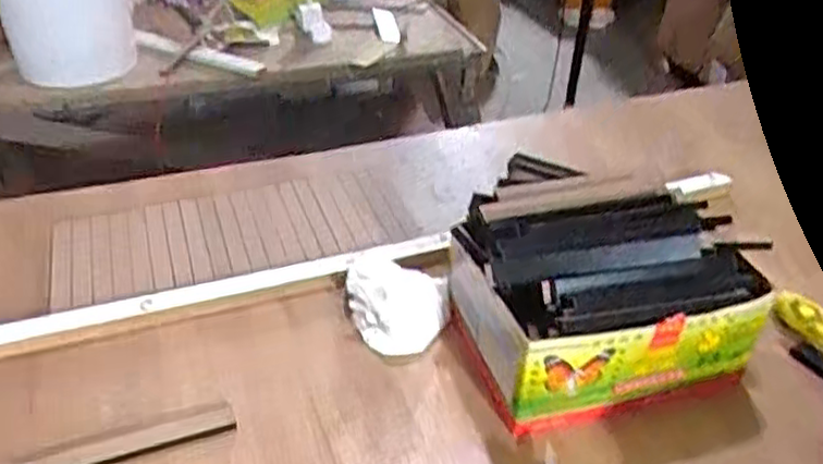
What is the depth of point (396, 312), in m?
0.756
